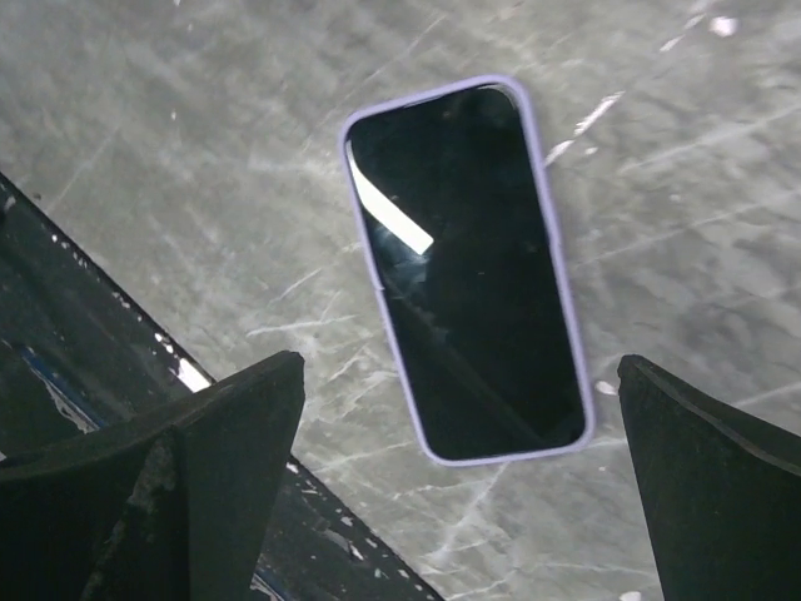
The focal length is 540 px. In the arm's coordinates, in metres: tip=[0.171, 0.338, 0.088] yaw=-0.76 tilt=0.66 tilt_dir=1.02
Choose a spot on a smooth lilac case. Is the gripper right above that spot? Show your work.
Smooth lilac case: pixel (489, 80)
Where the gripper would land: (496, 303)
Offset right in the picture ≈ -0.003 m
Offset up in the picture ≈ 0.084 m
Picture right, in the arm's axes = (cos(yaw), sin(yaw)) = (cos(-0.76), sin(-0.76)) = (0.725, -0.689)
Picture up, in the arm's axes = (-sin(yaw), cos(yaw)) = (0.689, 0.725)
Move = offset right × picture right + offset up × picture up = -0.003 × (0.725, -0.689) + 0.084 × (0.689, 0.725) = (0.056, 0.063) m
Goal = tip + move = (0.171, 0.338) + (0.056, 0.063) = (0.227, 0.401) m
Distance to move = √(0.056² + 0.063²) = 0.084 m
Lined up (within 0.02 m)? 0.084 ≥ 0.02, so no
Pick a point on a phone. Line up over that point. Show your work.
Phone: pixel (456, 219)
Where the gripper would land: (496, 303)
Offset right in the picture ≈ -0.016 m
Offset up in the picture ≈ 0.033 m
Picture right, in the arm's axes = (cos(yaw), sin(yaw)) = (cos(-0.76), sin(-0.76)) = (0.725, -0.689)
Picture up, in the arm's axes = (-sin(yaw), cos(yaw)) = (0.689, 0.725)
Move = offset right × picture right + offset up × picture up = -0.016 × (0.725, -0.689) + 0.033 × (0.689, 0.725) = (0.011, 0.035) m
Goal = tip + move = (0.171, 0.338) + (0.011, 0.035) = (0.182, 0.373) m
Distance to move = √(0.011² + 0.035²) = 0.037 m
Already lined up (within 0.02 m)? 0.037 ≥ 0.02, so no
